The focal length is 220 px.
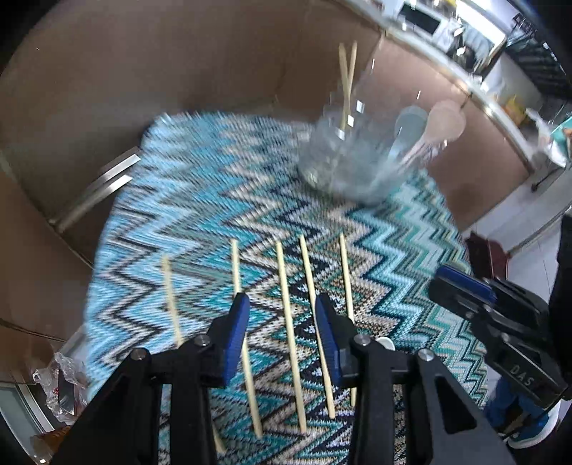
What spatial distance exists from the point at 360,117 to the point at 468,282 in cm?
20.0

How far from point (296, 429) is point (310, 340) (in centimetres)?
9.2

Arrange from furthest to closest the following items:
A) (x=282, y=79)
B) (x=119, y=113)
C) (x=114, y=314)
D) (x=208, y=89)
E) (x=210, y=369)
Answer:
(x=282, y=79) → (x=208, y=89) → (x=119, y=113) → (x=114, y=314) → (x=210, y=369)

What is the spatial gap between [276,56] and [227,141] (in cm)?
27.5

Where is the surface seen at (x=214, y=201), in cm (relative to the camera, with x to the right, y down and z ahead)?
(-7.6, -4.4, 23.3)

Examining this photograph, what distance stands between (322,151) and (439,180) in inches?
37.52

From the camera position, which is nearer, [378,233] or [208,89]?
[378,233]

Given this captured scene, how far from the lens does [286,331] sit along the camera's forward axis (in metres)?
0.190

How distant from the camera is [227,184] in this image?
248 millimetres

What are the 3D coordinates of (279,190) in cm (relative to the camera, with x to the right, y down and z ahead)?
(-0.5, -6.1, 26.4)

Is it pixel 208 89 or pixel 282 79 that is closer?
pixel 208 89

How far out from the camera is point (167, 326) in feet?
0.532

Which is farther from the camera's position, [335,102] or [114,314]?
[335,102]

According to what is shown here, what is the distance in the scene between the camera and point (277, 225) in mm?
240

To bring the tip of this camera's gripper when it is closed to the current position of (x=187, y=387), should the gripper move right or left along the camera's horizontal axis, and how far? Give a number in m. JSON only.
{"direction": "left", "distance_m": 0.030}

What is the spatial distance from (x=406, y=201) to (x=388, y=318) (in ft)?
0.715

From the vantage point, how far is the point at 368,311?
8.67 inches

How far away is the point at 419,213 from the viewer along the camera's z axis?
0.334 meters

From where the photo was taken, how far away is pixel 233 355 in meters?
0.078

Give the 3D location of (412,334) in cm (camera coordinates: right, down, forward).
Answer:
(16.0, 11.6, 22.0)

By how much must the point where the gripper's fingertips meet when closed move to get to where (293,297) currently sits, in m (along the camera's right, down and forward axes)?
(0.010, 0.019, 0.077)

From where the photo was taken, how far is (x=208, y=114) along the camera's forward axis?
11.91 inches

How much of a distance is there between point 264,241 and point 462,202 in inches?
43.41

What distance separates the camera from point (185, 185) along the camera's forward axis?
0.232m

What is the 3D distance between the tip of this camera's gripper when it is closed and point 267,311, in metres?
0.072

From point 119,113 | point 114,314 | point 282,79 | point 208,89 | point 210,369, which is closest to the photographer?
point 210,369

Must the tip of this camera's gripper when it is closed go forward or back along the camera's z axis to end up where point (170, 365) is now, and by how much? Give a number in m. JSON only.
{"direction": "back", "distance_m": 0.067}
